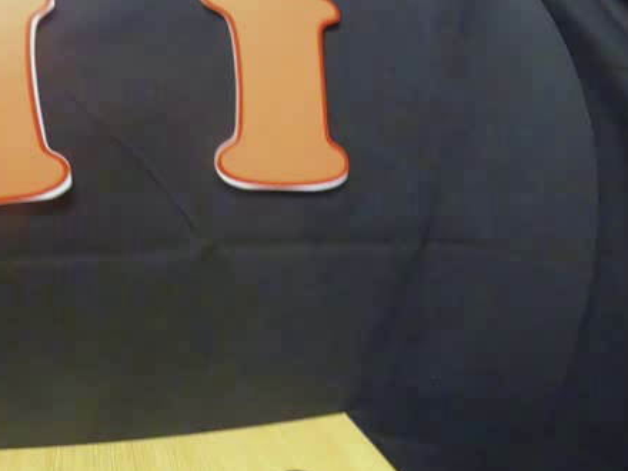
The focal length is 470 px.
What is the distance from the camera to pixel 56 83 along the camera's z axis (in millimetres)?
408

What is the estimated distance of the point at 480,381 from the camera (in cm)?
72.7

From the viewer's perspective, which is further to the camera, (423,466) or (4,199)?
(423,466)

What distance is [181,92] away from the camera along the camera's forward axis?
1.529 ft

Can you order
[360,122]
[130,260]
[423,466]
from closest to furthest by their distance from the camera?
[130,260] < [360,122] < [423,466]

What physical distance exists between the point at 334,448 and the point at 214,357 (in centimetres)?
23.4

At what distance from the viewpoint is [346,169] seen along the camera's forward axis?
0.565 m

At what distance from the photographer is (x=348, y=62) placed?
0.539 meters

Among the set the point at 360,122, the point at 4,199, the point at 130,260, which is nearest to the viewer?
the point at 4,199

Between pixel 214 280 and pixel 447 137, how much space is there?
1.310ft

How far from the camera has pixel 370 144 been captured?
57.4 centimetres

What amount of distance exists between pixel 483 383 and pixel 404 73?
1.770ft

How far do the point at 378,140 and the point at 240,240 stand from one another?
233 millimetres

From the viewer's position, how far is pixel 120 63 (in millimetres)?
433

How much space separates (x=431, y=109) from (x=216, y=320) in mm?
440

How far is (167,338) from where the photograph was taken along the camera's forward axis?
20.67 inches

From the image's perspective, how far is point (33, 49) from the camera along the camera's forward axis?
0.390 meters

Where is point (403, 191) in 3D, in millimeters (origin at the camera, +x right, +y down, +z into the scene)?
(123, -69, 612)

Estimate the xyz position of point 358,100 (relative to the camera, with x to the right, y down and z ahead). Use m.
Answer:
(0.071, -0.188, 0.554)

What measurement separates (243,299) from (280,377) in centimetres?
15.3

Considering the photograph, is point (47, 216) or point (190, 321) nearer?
point (47, 216)

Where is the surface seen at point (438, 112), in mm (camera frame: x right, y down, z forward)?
(190, -198, 609)

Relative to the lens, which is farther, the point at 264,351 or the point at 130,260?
the point at 264,351
